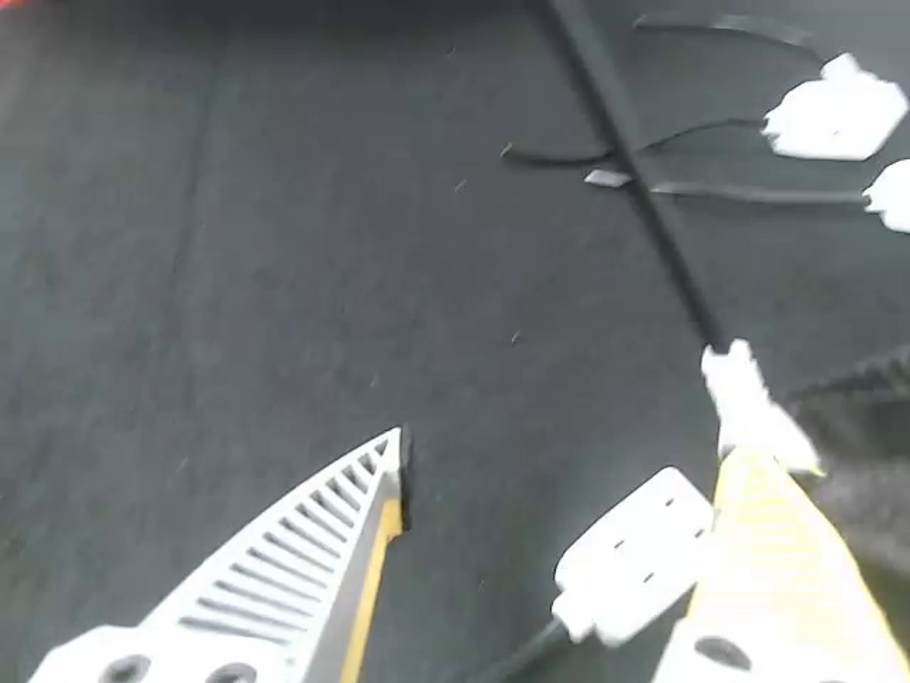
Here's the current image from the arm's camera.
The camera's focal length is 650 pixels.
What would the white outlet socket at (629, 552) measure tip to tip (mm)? 63
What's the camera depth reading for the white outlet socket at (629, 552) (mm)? 207
